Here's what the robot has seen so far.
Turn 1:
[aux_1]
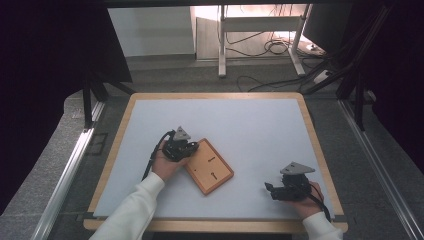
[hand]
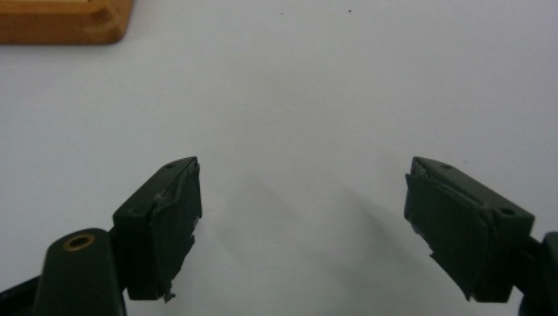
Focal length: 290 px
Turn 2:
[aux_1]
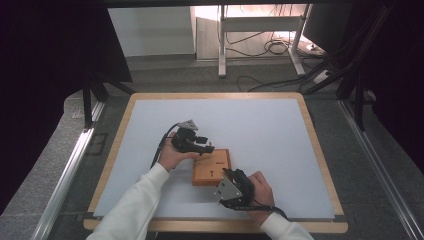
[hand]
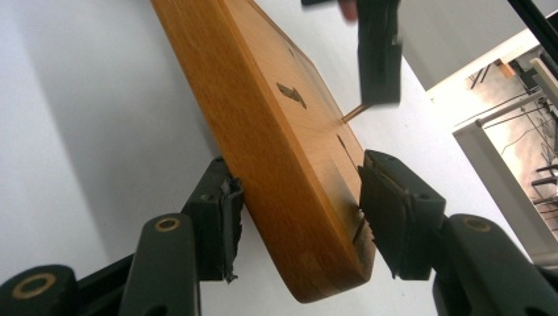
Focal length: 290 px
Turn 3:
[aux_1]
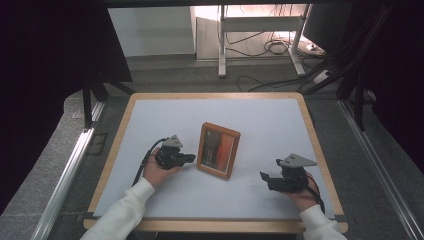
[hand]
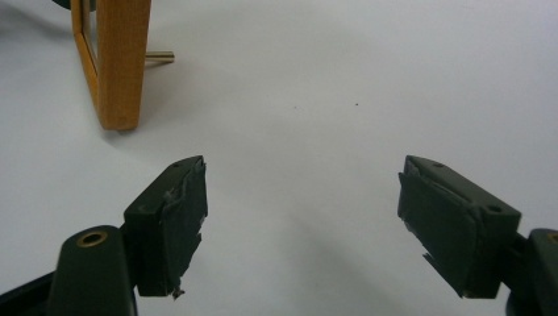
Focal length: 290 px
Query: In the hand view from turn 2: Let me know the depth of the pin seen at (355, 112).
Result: It's about 23.0 cm away.
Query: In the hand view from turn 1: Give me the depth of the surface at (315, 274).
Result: That's 11.0 cm.
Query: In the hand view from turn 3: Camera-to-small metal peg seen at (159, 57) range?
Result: The depth is 22.4 cm.
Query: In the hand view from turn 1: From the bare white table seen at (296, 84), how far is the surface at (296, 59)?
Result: Just about 1.8 cm.
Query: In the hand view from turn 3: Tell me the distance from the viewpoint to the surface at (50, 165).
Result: Around 17.0 cm.
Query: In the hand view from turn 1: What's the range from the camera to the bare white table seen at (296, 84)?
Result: Maybe 15.1 cm.
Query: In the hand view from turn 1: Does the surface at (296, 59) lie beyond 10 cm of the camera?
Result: yes
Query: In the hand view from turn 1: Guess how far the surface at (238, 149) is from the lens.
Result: Roughly 13.3 cm from the viewpoint.
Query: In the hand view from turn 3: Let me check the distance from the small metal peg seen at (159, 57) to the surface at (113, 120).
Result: Close to 7.6 cm.
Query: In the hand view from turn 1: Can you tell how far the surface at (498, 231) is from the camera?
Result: I'd estimate 6.2 cm.
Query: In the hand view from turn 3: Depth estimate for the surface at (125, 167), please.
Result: It's roughly 16.8 cm from the lens.
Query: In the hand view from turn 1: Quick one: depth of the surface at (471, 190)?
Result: Estimated at 7.2 cm.
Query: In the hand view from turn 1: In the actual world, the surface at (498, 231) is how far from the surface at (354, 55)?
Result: Straight line: 12.5 cm.
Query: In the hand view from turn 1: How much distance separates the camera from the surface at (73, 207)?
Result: I'd say 11.8 cm.
